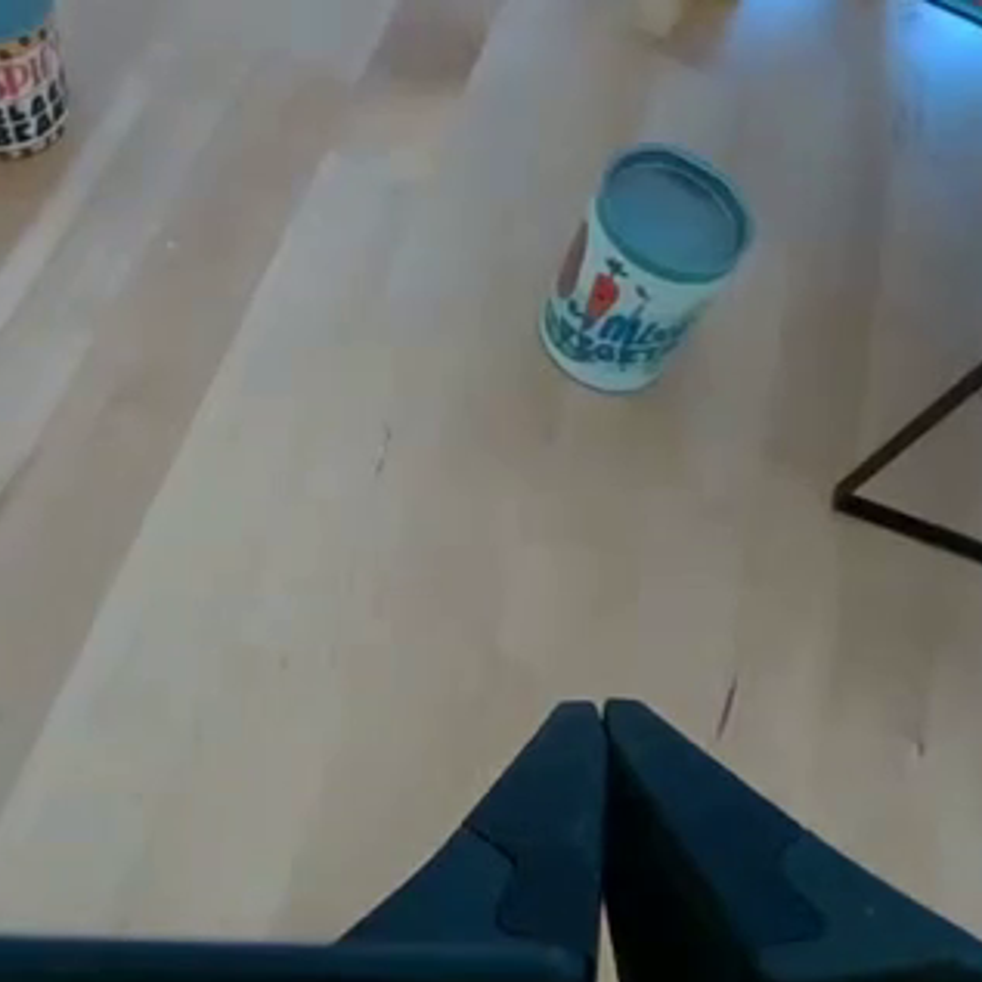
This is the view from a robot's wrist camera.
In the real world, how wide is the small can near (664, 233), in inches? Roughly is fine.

It measures about 2 inches.

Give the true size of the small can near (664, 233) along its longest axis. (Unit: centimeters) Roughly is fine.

Around 10 centimeters long.

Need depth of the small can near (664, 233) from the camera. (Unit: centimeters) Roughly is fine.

Somewhere near 39 centimeters.

